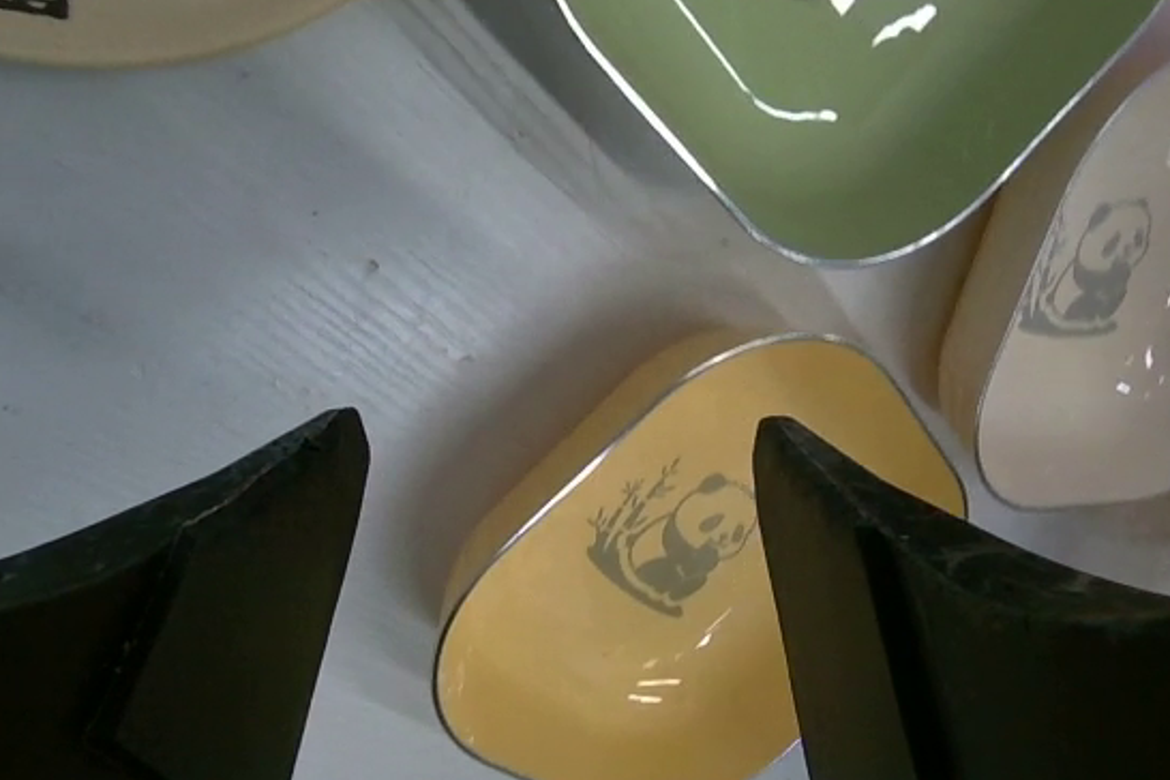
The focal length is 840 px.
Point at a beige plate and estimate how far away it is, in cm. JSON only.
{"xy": [613, 671], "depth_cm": 26.8}
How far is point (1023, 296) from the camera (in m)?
0.222
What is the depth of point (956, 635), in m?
0.067
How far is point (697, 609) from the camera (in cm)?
27.3
